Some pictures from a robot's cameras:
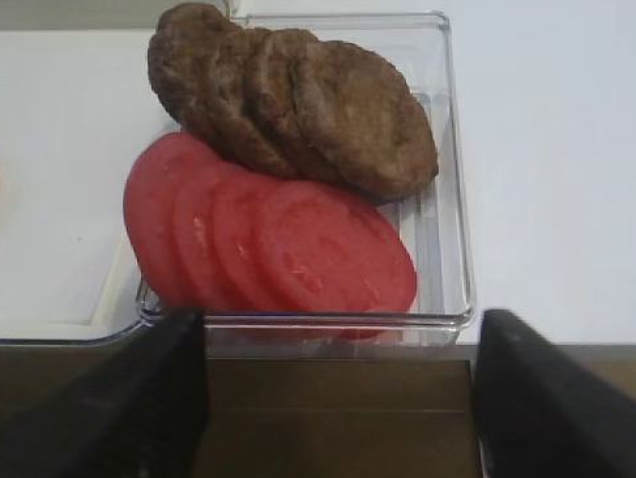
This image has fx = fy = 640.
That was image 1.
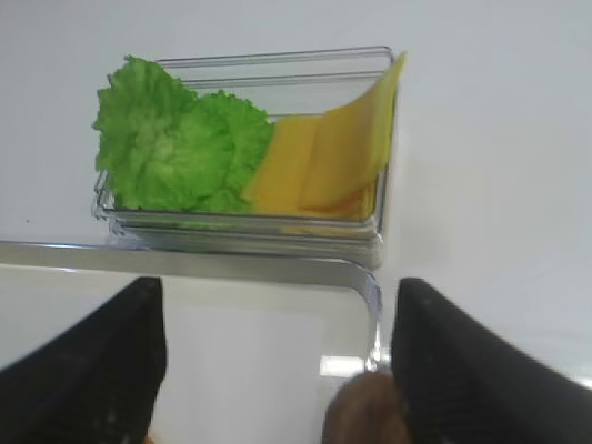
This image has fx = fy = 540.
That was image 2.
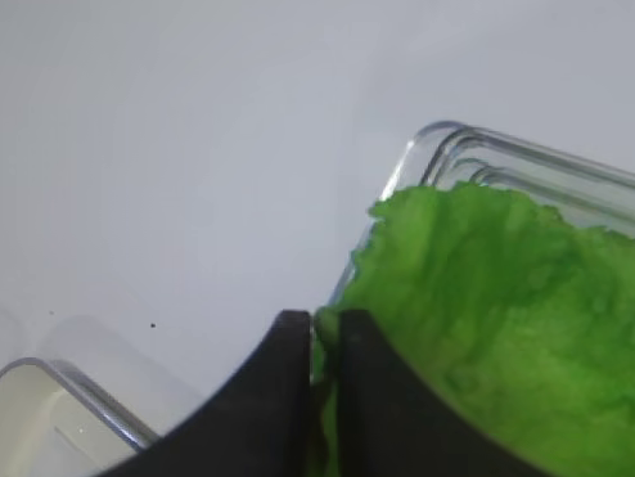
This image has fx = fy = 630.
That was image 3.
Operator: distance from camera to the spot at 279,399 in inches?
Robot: From where the picture was taken, the spot at 279,399 is about 3 inches away.
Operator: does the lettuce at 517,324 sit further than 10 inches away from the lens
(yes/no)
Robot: No.
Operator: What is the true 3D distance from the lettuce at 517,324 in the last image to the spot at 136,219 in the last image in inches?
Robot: The lettuce at 517,324 in the last image and the spot at 136,219 in the last image sit about 8 inches from each other.
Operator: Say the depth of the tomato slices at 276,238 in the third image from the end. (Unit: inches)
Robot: The tomato slices at 276,238 in the third image from the end is at a depth of 11 inches.
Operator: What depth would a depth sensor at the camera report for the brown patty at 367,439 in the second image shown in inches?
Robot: In camera coordinates, the brown patty at 367,439 in the second image shown has a depth of 10 inches.
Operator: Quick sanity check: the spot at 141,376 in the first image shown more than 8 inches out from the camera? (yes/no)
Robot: No.
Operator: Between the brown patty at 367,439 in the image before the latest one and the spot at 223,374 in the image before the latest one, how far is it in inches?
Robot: The vector from the spot at 223,374 in the image before the latest one to the brown patty at 367,439 in the image before the latest one has a length of 5 inches.
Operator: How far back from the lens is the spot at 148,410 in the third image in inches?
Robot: In camera coordinates, the spot at 148,410 in the third image has a depth of 11 inches.
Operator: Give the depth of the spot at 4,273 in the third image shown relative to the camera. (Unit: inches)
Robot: Seen from the camera, the spot at 4,273 in the third image shown lies at a depth of 14 inches.
